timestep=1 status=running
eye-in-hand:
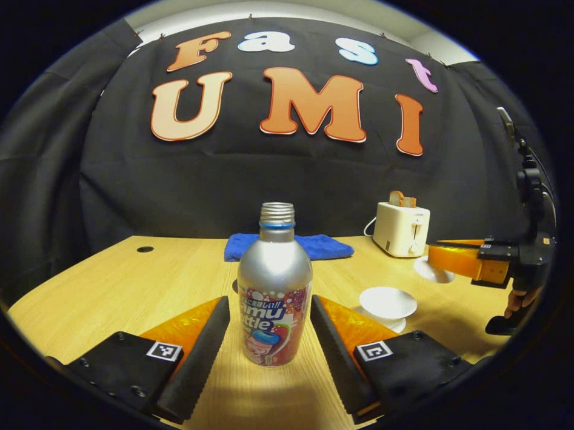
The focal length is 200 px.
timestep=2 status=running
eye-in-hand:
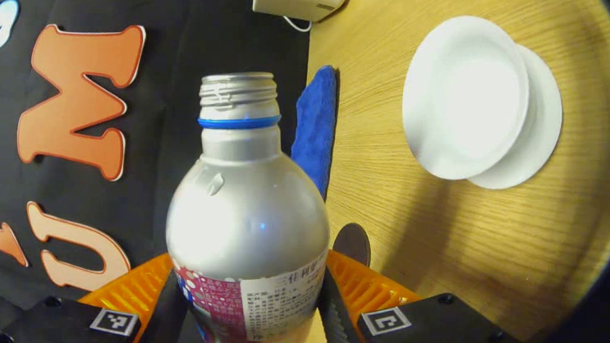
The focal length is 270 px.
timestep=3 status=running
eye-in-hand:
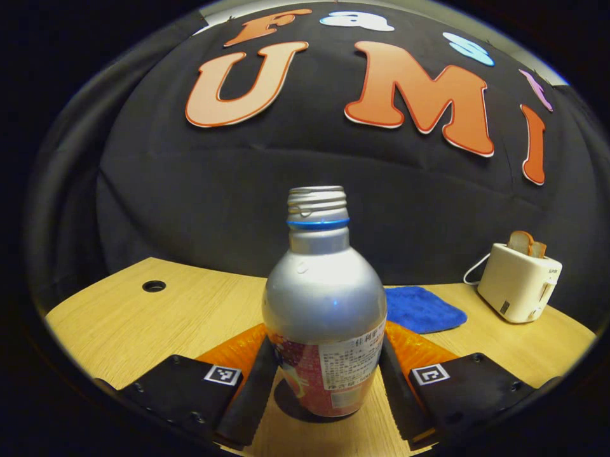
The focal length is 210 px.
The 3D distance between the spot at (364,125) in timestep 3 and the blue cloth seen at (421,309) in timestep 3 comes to 15 inches.
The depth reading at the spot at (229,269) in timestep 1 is 15 inches.
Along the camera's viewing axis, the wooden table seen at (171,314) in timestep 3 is 9 inches out.
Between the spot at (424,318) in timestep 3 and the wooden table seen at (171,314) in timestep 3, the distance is 16 inches.
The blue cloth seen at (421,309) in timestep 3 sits 11 inches from the camera.
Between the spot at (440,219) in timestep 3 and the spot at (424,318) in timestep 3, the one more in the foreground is the spot at (424,318) in timestep 3.
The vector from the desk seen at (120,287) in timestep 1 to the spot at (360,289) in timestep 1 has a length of 18 inches.
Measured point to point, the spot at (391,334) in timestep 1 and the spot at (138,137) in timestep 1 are 31 inches apart.
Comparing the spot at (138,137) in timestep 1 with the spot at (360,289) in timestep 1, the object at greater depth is the spot at (138,137) in timestep 1.
